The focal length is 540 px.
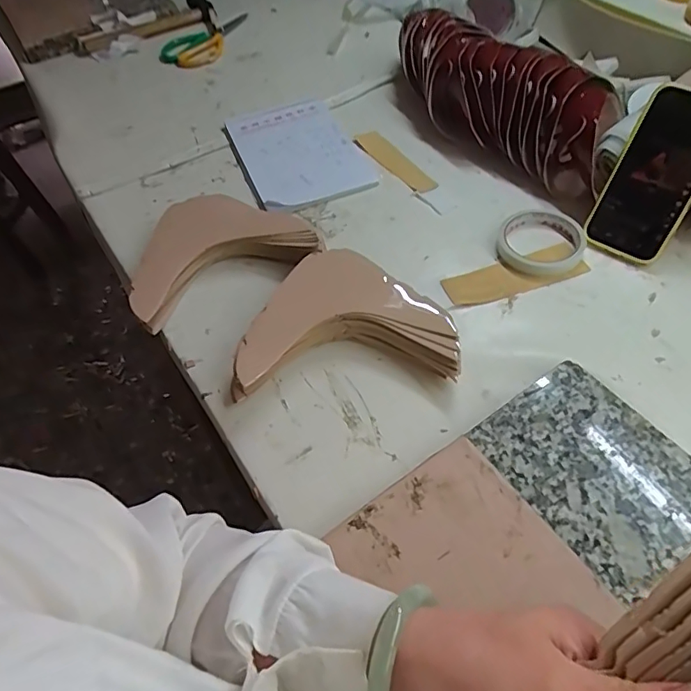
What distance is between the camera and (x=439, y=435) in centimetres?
46.4

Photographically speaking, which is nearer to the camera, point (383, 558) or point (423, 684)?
point (423, 684)

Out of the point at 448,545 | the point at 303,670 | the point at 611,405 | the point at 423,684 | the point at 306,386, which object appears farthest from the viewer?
the point at 306,386

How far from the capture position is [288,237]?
58.8 centimetres

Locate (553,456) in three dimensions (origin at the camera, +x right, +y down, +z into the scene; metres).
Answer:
(0.162, 0.087, 0.415)

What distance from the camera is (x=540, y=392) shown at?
44.8 centimetres

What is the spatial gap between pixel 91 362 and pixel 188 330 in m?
1.06

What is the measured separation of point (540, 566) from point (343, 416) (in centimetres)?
19.8

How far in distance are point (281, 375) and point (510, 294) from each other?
0.25 meters

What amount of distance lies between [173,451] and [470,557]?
3.411 ft

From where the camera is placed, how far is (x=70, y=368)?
1478 millimetres

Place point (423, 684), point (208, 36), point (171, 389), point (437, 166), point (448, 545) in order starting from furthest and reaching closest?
point (171, 389) > point (208, 36) > point (437, 166) > point (448, 545) > point (423, 684)

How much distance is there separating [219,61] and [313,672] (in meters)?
0.93

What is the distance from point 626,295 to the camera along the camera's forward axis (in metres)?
0.53

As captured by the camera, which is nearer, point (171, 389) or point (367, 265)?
point (367, 265)

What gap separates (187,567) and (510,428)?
26.0 cm

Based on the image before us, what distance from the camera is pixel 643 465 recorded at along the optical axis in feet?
1.32

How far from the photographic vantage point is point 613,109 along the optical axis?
0.59 metres

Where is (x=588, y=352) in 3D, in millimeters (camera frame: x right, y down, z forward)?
(228, 7, 495)

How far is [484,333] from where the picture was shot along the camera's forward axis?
1.700ft

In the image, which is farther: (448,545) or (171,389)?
(171,389)

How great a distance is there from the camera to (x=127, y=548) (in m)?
0.30

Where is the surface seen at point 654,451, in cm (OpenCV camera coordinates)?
(23.9, 8.2, 40.9)
